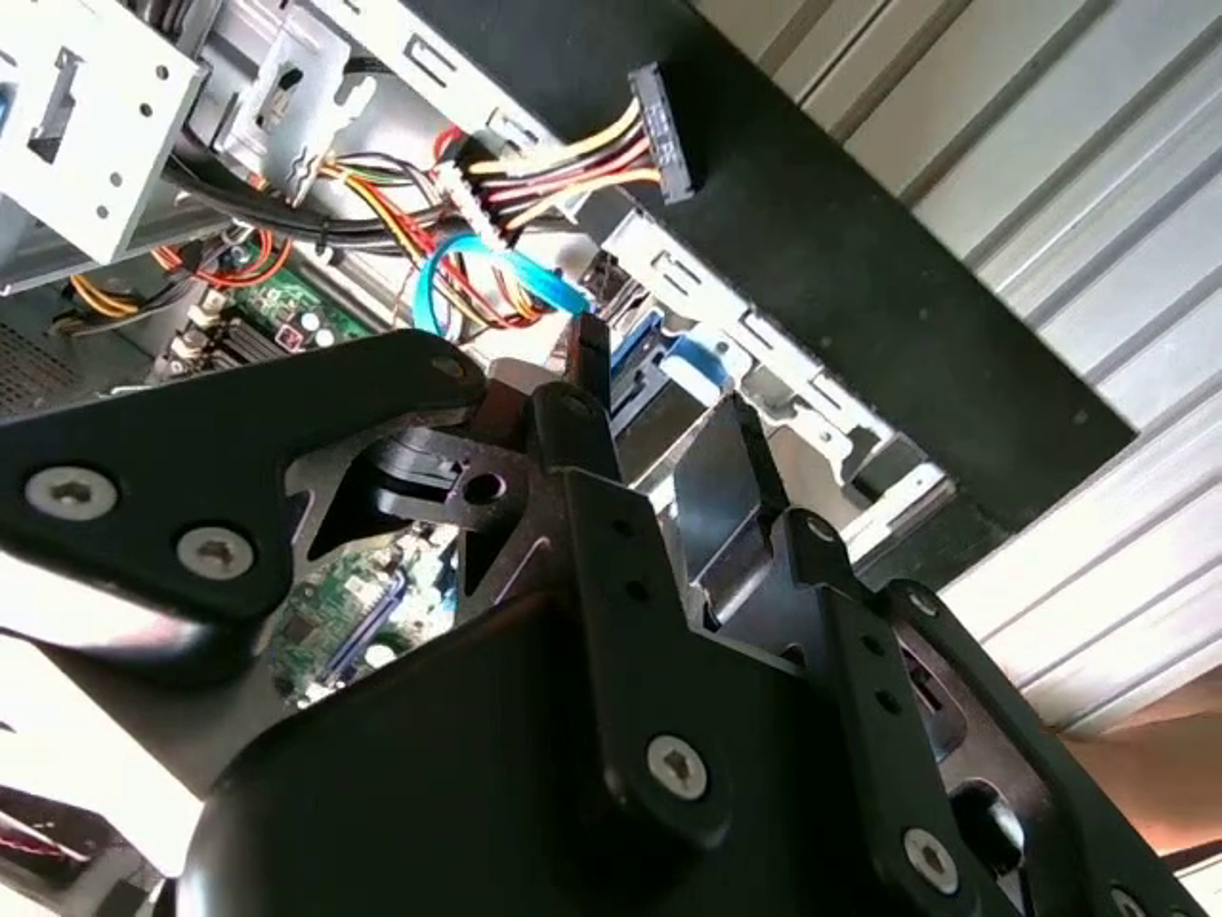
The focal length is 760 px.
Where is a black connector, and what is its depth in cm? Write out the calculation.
Pixel: (646, 81)
Edges: (642, 67), (681, 199)
Apparent size = sqrt((681 - 642)^2 + (199 - 67)^2) = 138 px
Actual size ≈ 2.4 cm
Distance from the camera = focal length * actual size / apparent size = 760 * 2.4 / 138 = 13.2 cm
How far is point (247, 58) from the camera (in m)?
0.310
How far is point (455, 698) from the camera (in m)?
0.068
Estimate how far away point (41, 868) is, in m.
0.329
